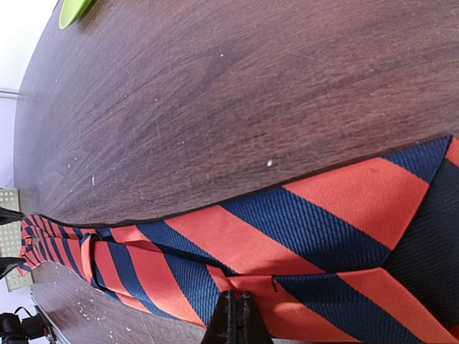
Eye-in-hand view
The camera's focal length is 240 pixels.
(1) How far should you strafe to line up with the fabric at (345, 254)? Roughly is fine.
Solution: 0.04 meters right.
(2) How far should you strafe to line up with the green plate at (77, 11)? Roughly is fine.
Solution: 0.18 meters left.
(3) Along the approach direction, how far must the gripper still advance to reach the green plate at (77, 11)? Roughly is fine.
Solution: 0.19 meters.
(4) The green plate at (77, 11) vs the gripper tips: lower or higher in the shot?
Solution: Higher.
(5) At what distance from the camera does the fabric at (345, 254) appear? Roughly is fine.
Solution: 0.07 meters.
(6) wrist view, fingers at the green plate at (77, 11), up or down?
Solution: Up.
